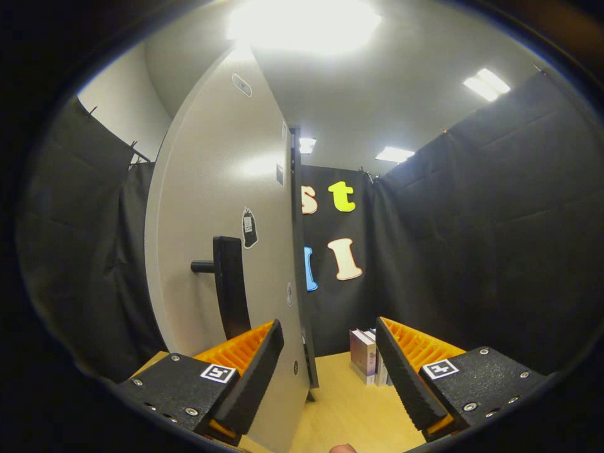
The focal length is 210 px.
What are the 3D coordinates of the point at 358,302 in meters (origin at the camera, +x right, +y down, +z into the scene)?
(0.305, 0.479, 0.999)

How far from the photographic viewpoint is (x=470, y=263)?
57.6 centimetres

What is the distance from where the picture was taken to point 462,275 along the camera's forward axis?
24.16 inches

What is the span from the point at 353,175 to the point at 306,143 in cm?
135.8

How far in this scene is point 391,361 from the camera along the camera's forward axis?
3.40 inches

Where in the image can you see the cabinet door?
(218,251)

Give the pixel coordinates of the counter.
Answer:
[355,409]

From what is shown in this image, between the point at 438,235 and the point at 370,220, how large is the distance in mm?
494

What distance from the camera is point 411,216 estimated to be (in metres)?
0.962

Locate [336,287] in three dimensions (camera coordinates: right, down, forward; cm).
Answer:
(17.7, 36.7, 101.2)

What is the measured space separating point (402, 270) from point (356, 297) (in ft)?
1.006

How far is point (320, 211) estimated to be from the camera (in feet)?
3.836

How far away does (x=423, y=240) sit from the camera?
0.865 m

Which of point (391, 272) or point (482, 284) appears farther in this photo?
point (391, 272)

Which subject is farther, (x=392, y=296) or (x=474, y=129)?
(x=392, y=296)

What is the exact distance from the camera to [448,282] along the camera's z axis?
680mm

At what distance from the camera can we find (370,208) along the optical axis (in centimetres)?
125.7

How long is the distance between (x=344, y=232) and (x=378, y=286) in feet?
1.347

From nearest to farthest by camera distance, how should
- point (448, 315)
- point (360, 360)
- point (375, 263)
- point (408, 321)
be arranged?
point (360, 360) → point (448, 315) → point (408, 321) → point (375, 263)
